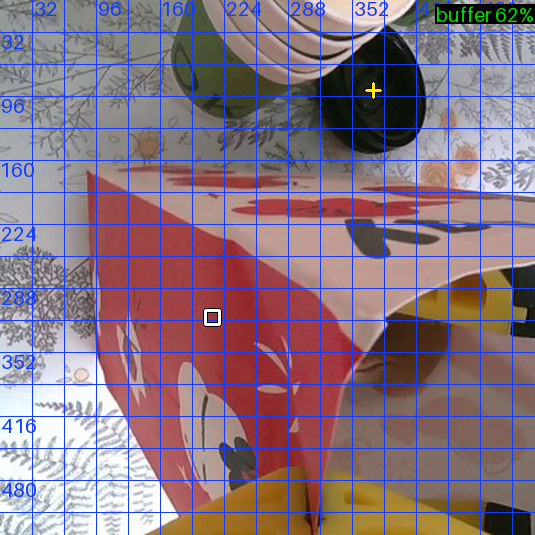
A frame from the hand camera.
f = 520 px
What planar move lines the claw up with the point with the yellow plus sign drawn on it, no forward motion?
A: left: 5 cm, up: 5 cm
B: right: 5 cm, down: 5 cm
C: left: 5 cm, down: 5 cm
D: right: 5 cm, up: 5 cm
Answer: D
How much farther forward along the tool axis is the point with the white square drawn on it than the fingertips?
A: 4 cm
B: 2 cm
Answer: A
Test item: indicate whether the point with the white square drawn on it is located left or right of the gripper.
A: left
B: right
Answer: A
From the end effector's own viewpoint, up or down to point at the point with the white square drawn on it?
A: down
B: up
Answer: B
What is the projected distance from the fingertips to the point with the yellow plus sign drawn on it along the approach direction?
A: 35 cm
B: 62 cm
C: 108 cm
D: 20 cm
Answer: A
